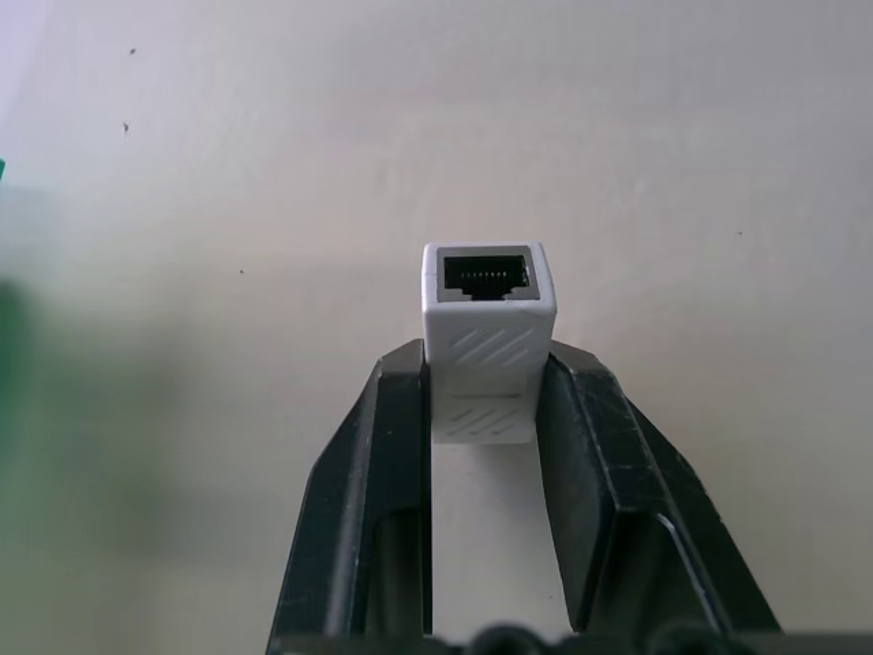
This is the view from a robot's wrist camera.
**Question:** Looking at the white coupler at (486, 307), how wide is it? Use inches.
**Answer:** 0.8

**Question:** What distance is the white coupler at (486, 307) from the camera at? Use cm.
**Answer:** 8.0

